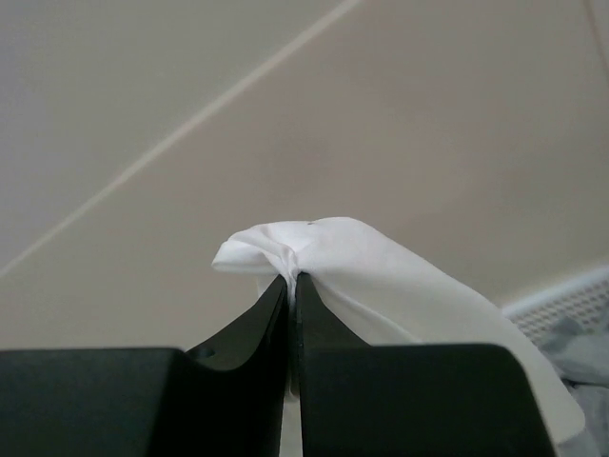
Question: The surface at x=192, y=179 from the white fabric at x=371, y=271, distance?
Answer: About 34.5 cm.

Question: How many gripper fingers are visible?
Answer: Two fingers

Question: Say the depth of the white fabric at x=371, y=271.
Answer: 15.4 cm or so.

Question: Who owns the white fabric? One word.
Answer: Unknown

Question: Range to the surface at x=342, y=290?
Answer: It's 15.0 cm away.

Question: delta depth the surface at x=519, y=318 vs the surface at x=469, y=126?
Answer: Approximately 10.1 cm.

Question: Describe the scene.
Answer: A dark two-fingered gripper pinches a piece of white fabric, which bunches up at the top and drapes to the right. Behind it is a plain, blurry pale surface crossed by a lighter diagonal line. At the right edge there is a light mesh-like surface with some greyish material beside it.

